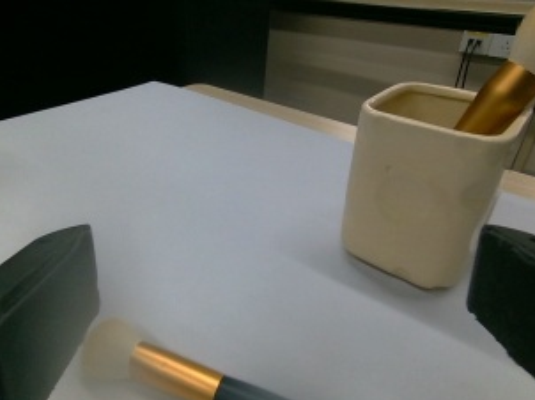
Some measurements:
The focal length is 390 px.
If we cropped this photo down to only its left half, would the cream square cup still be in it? no
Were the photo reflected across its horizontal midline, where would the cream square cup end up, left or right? right
